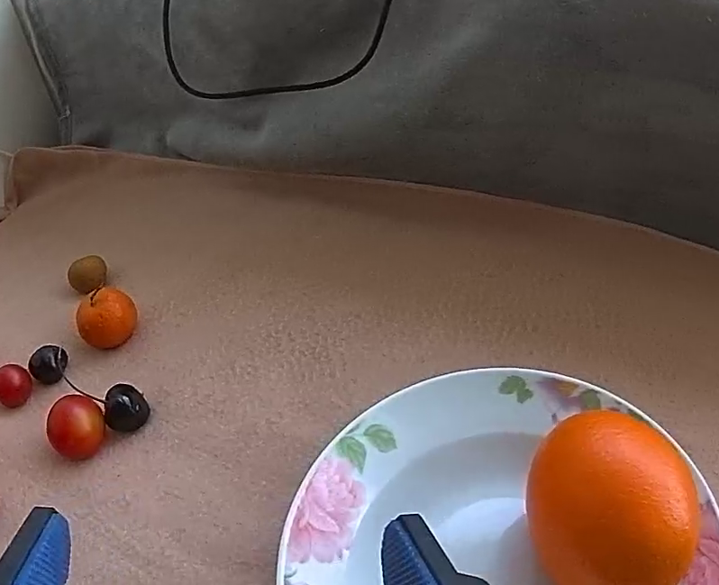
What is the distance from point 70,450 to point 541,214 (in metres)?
0.31

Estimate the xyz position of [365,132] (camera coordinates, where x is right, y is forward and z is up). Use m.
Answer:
(0.007, 0.355, 0.105)

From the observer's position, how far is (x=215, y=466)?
0.24 m

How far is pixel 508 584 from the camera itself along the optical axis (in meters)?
0.19

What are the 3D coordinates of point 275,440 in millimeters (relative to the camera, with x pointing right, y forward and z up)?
(-39, 253, -69)

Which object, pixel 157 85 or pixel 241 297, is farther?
pixel 157 85

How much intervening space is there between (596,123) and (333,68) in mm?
166

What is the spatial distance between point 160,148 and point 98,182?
0.212 feet

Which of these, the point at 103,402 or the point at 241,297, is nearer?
the point at 103,402

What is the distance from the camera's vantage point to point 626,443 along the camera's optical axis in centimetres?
17.0

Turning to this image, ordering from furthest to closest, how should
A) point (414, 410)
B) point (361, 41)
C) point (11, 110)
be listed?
point (11, 110) > point (361, 41) > point (414, 410)

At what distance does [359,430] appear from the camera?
0.724 ft

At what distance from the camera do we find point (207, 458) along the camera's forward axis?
0.809ft

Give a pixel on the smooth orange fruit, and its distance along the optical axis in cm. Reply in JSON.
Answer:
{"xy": [614, 512], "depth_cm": 15.6}

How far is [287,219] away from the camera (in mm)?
386

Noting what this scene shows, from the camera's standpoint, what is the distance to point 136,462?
24.5 centimetres

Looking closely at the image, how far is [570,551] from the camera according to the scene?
0.528ft

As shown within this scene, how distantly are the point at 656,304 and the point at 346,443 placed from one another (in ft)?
0.70

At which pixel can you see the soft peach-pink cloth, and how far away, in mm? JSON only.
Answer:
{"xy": [307, 314], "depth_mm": 316}

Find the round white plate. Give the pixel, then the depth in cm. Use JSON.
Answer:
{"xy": [330, 521], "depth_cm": 19.5}
